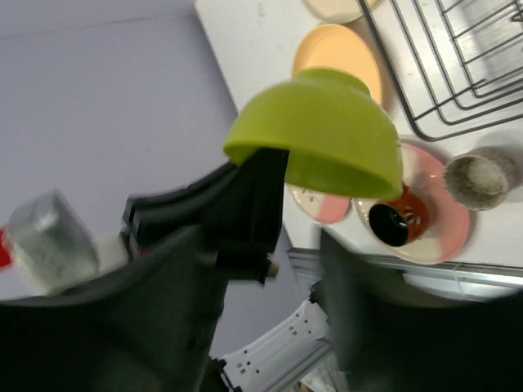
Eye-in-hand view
Scanning the photo from its left edge to its right, does the centre come before or after the dish rack at (453, 60)?
before

Measuring the gap starting at the gripper and ending at the mug at (398, 220), which direction would the ruler point, from the camera's view, left or right?
right

